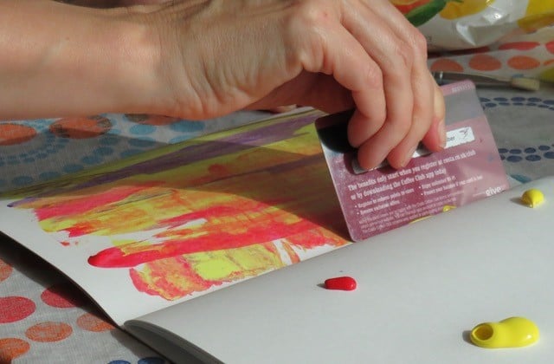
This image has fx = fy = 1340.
true width of the loyalty card located at (421, 173): 7 centimetres
distance from camera to the loyalty card located at (421, 173): 58 centimetres
